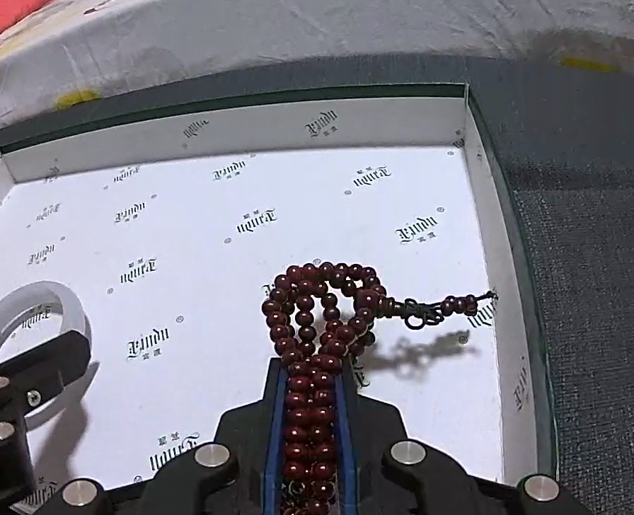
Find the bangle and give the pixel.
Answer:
[36, 295]

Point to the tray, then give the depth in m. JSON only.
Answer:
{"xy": [234, 242], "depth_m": 0.192}

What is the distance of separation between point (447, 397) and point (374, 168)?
123mm

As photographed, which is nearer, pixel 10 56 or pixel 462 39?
pixel 462 39

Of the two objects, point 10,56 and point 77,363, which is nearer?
point 77,363

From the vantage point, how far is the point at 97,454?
128 mm

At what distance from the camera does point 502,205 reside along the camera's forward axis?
0.145 metres

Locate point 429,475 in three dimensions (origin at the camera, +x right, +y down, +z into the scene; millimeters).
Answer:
(21, 39, 70)

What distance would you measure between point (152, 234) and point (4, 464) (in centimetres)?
14.2

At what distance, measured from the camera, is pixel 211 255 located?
187 millimetres

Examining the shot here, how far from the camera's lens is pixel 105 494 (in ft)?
0.208

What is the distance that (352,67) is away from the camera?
1.159ft

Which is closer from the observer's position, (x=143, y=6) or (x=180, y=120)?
(x=180, y=120)

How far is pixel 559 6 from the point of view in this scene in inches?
12.31

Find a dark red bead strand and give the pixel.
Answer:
(305,298)

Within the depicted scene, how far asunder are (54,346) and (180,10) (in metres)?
0.393

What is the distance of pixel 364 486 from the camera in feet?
0.231

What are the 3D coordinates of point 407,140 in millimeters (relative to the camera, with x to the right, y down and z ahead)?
(47, -61, 219)

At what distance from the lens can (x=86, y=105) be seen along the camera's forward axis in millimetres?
434

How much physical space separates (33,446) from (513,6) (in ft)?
1.532
